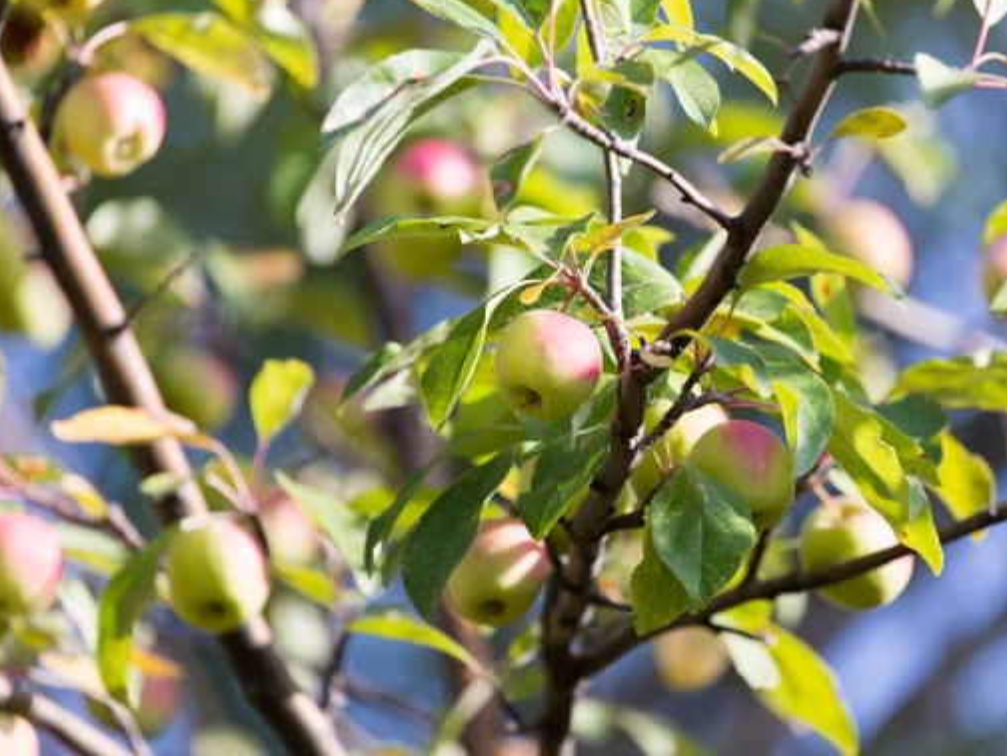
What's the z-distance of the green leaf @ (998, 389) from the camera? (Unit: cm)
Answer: 94.5 cm
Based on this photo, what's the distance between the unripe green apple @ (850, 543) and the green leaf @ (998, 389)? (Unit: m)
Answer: 0.080 m
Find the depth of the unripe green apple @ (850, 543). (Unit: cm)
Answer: 94.8 cm
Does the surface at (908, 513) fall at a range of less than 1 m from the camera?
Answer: Yes
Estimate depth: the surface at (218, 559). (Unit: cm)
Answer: 103.3 cm
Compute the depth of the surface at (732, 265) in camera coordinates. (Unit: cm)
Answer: 80.5 cm
